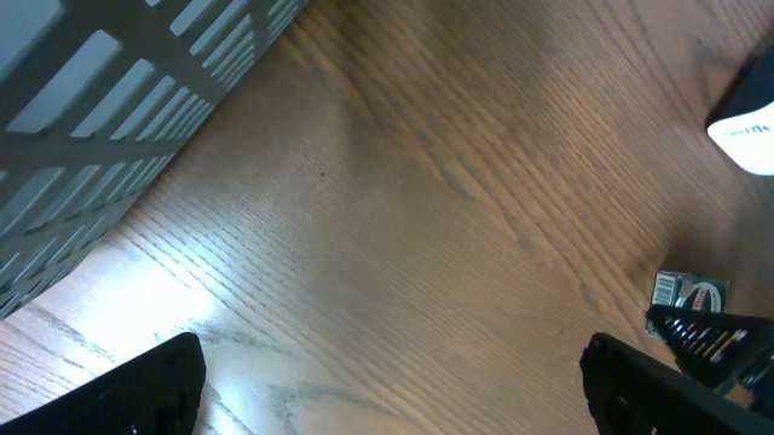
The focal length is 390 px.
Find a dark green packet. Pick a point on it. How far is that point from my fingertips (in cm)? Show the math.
Where the fingertips would meet: pixel (385, 357), depth ≈ 9.5 cm
Dark green packet: pixel (683, 290), depth ≈ 36.8 cm
Ahead = object depth - fingertip depth = 36.8 - 9.5 = 27.3 cm
Right of the fingertips ≈ 28.0 cm
Down from the fingertips ≈ 3.4 cm
Total distance = sqrt(ahead^2 + right^2 + down^2) = sqrt(27.3^2 + 28.0^2 + 3.4^2) = 39.3 cm
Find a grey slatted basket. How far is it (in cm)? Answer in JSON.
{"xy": [122, 68], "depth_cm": 11.1}
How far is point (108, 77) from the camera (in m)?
0.11
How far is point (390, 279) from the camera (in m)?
0.32
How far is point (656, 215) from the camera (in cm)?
37.6
